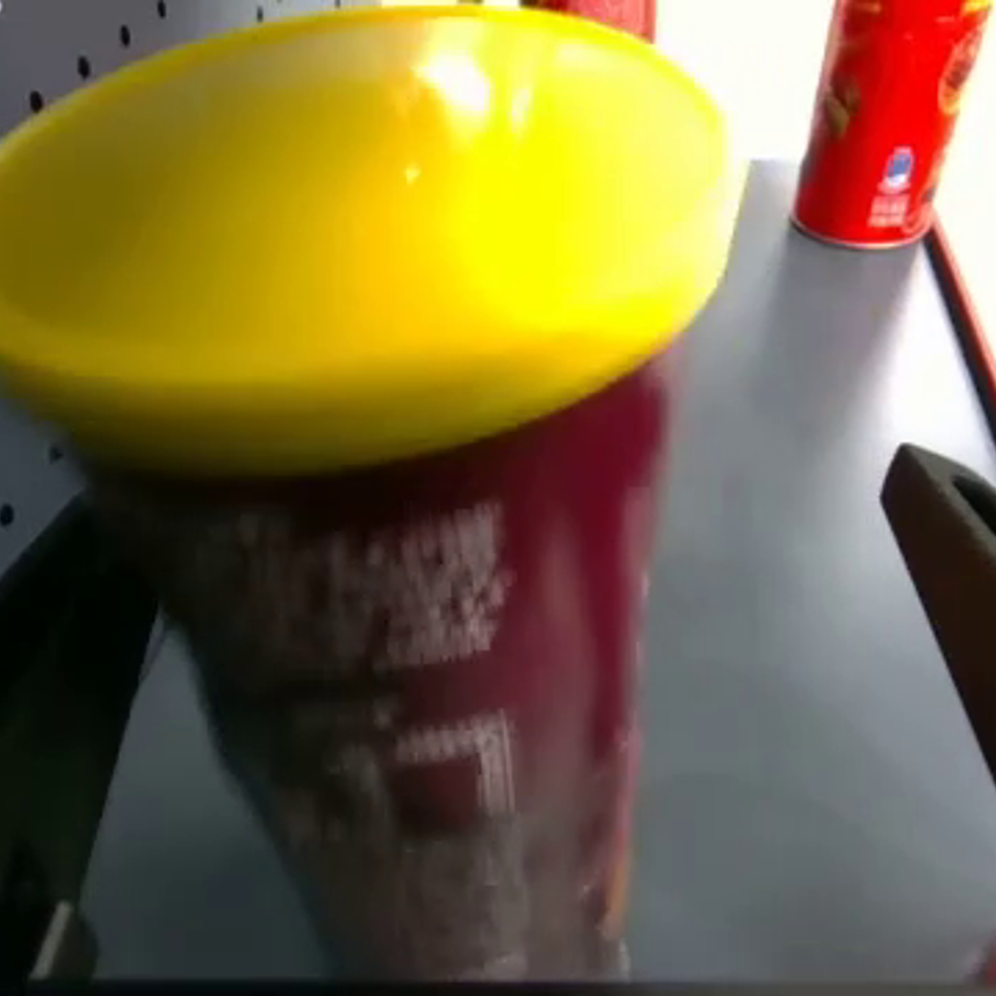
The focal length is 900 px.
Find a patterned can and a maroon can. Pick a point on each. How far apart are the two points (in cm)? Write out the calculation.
Patterned can: pixel (900, 56), depth ≈ 39.0 cm
Maroon can: pixel (402, 596), depth ≈ 7.7 cm
Offset across the image ≈ 28.2 cm
Depth offset = 39.0 - 7.7 = 31.3 cm
Straight-line distance = sqrt(offset across the image^2 + depth offset^2) = sqrt(28.2^2 + 31.3^2) = 42.1 cm
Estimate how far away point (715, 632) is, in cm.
29.4
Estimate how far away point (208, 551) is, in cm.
7.5
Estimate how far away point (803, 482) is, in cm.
33.7
